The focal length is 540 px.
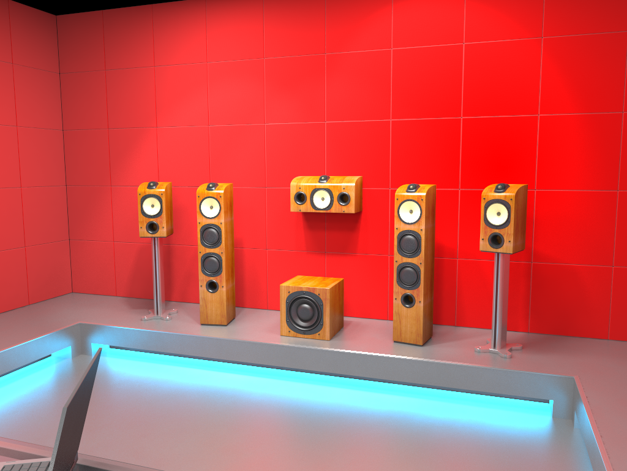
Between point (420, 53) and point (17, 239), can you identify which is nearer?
point (420, 53)

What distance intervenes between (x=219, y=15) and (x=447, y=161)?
6.99 feet

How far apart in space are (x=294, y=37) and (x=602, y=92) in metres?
2.18

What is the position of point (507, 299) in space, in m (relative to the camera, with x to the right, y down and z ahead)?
(1.23, 0.40, 3.43)

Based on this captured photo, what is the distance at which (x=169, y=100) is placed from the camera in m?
4.53

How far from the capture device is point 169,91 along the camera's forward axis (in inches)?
178

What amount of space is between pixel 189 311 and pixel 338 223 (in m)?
1.41

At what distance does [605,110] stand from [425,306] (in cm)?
172

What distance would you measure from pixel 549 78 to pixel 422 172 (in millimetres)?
1019

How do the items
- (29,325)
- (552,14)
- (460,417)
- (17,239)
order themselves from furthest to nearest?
(17,239)
(29,325)
(552,14)
(460,417)

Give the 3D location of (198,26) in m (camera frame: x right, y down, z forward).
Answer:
(-0.92, -1.68, 4.37)

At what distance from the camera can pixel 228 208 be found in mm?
3985

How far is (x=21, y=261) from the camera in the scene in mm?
4550

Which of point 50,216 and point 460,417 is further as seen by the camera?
point 50,216

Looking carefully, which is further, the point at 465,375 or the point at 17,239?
the point at 17,239

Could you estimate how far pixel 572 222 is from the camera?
12.0 ft

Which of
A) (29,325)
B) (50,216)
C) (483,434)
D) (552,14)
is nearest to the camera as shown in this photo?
(483,434)

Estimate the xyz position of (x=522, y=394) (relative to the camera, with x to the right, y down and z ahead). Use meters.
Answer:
(1.20, 0.91, 3.11)

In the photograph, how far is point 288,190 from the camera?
14.0 feet

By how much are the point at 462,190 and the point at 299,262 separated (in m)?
1.37

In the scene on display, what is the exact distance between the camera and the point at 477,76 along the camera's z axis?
3732 mm

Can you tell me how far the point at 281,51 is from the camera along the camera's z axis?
4.17m

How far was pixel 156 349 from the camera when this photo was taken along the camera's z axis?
391 cm
